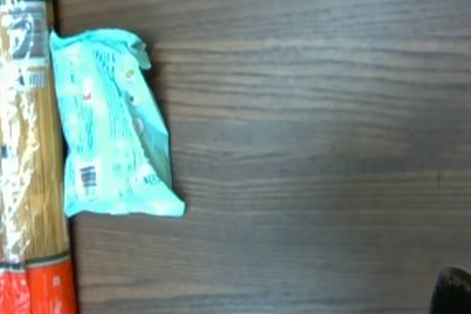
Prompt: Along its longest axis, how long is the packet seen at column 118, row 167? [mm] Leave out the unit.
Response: 123

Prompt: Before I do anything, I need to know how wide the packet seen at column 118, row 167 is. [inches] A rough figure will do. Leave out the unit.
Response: 3

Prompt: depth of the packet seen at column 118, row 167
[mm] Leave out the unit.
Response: 354

